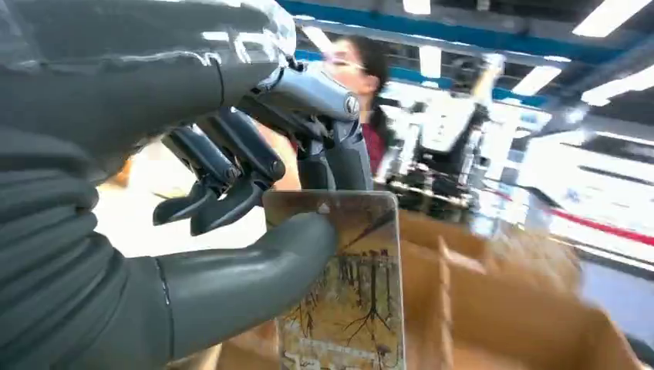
Answer this for the image: the spot at 175,227 closer to the camera than the spot at 561,265? (Y/N)

N.

What depth does the camera see the box at 494,307 at? Report lengths in cm. Just the number.

25.4

For this photo, is the spot at 339,52 or the spot at 176,244 closer to the camera?

spot at 176,244

Along the viewing direction, how far away is the spot at 529,266? Report lengths in cm. Just the number.

24.5

For this image, determine the depth of the spot at 530,329. Report lengths in cm. Just the number.

25.0

Any idea how far the spot at 530,329 is from the box at 494,307? Report lengths in cm. Just the number.

3.0

depth from camera for the spot at 576,345
Report lengths in cm. Just the number.

24.3

